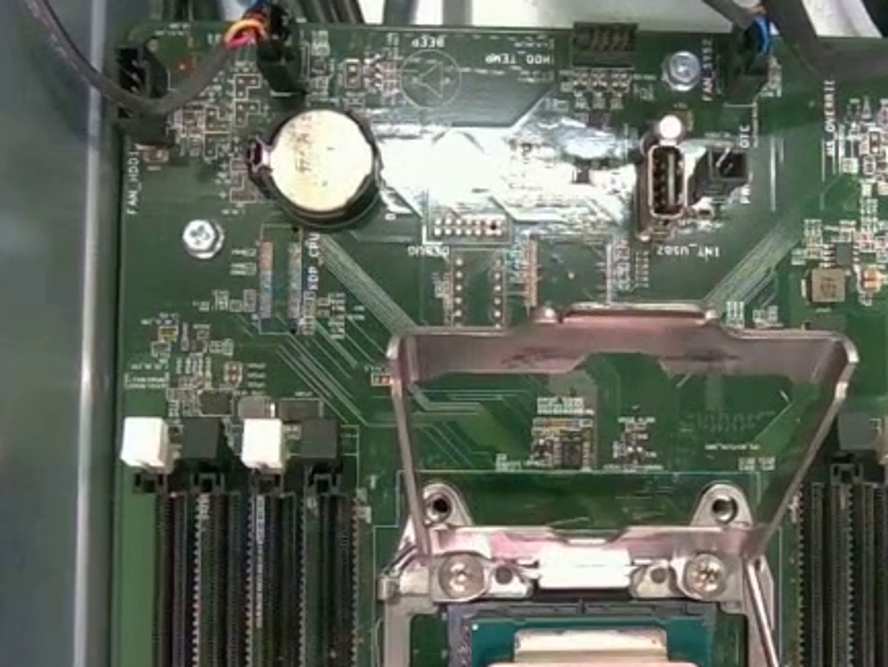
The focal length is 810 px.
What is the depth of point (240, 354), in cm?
16.0
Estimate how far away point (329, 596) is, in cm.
15.6
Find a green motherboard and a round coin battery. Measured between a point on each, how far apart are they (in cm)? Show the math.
Green motherboard: at (866, 257), depth ≈ 16.6 cm
Round coin battery: at (323, 163), depth ≈ 15.6 cm
Gap across the image ≈ 11.0 cm
Depth gap = 16.6 - 15.6 = 1.0 cm
Distance = sqrt(gap across the image^2 + depth gap^2) = sqrt(11.0^2 + 1.0^2) = 11.0 cm
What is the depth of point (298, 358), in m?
0.160
